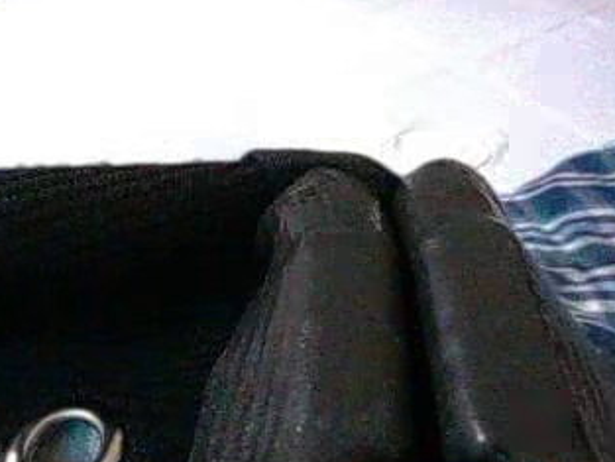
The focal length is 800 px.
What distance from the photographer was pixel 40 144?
39.5 cm

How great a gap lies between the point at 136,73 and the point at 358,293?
0.43m

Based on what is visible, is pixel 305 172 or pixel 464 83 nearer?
pixel 305 172

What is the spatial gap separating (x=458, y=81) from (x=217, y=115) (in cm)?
13.5

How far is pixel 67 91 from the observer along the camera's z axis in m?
0.45

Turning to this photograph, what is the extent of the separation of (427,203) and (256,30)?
0.45 metres

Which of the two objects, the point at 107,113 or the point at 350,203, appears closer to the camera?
the point at 350,203

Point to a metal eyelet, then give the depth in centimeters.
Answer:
(63, 455), 9.0 centimeters

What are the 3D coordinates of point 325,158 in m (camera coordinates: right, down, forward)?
(0.002, -0.010, 0.108)

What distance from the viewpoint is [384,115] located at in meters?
0.40

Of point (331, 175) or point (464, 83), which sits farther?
point (464, 83)

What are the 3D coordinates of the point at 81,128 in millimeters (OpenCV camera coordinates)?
(-117, -53, 409)

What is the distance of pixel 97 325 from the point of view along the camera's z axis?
9.8cm

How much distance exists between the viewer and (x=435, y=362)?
6.5 centimetres

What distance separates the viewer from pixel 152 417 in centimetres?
9.2

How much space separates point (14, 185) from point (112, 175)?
0.46 inches

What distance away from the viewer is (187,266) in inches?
3.91

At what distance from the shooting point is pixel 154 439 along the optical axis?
90mm
